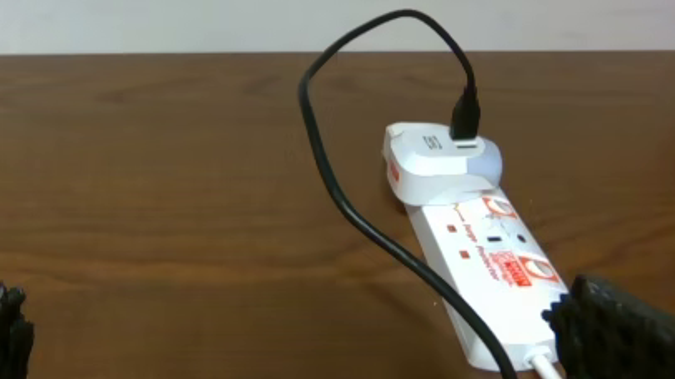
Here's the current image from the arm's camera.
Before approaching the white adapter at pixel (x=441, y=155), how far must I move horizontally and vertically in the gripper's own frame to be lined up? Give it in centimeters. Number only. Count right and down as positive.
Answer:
[+10.2, +8.1]
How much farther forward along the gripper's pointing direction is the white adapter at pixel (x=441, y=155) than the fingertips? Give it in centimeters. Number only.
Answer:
23.4
